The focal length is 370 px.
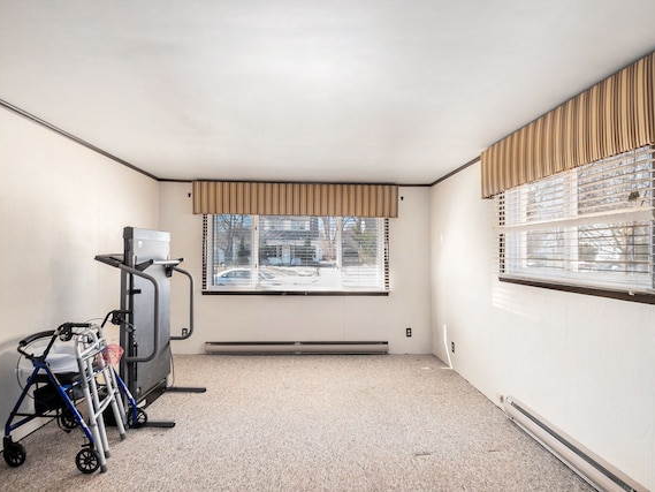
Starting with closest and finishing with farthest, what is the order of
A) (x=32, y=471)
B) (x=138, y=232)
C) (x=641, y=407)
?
1. (x=641, y=407)
2. (x=32, y=471)
3. (x=138, y=232)

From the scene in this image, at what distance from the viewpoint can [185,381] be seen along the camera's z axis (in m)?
4.07

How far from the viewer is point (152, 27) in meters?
1.69

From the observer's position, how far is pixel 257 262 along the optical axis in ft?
17.1

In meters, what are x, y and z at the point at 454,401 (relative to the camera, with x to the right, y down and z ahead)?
(1.20, 1.47, 3.47)

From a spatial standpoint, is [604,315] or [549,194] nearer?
[604,315]

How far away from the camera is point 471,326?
13.1 ft

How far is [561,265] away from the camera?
8.64 ft

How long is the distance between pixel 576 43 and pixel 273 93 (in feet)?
5.40

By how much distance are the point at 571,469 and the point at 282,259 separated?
3.85 m

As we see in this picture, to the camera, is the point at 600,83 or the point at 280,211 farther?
the point at 280,211

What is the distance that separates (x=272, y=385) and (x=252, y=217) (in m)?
2.33

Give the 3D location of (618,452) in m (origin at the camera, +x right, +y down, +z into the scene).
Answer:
(1.66, 1.17, 2.05)

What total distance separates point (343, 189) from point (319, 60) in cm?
319

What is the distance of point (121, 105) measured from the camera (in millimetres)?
2608

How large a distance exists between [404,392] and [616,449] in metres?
1.88

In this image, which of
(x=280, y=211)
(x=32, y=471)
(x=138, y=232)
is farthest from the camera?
(x=280, y=211)

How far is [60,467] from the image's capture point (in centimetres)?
248

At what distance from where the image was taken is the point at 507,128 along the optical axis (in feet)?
9.61

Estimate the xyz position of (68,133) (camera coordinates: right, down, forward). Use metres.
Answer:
(-2.21, -0.96, 3.25)

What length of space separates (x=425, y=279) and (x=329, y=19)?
419 cm

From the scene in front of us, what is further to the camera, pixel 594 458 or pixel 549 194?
pixel 549 194

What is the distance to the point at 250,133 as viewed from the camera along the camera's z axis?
123 inches
